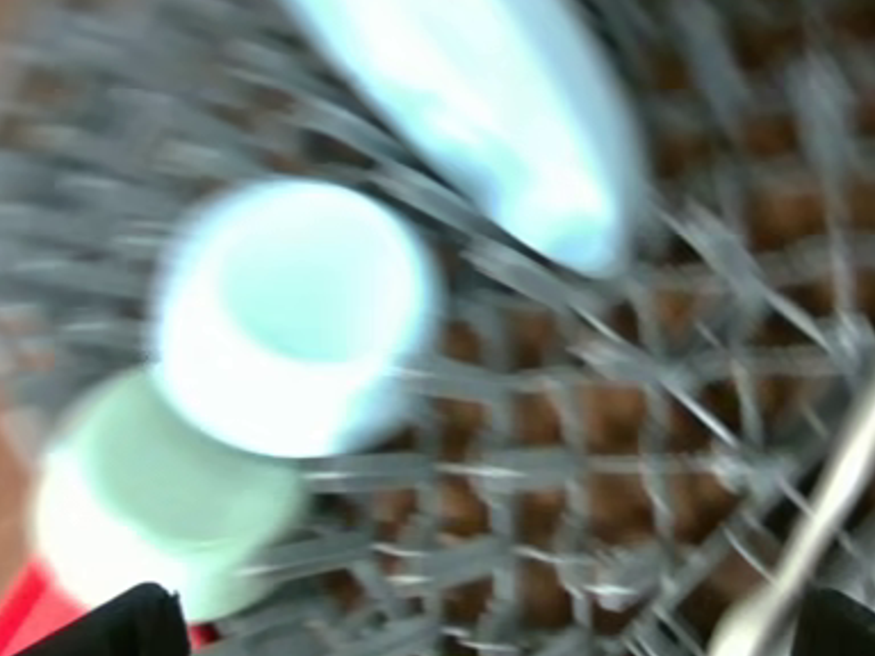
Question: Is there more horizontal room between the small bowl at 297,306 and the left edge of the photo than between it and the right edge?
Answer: no

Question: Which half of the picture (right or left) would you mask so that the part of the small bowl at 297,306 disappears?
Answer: left

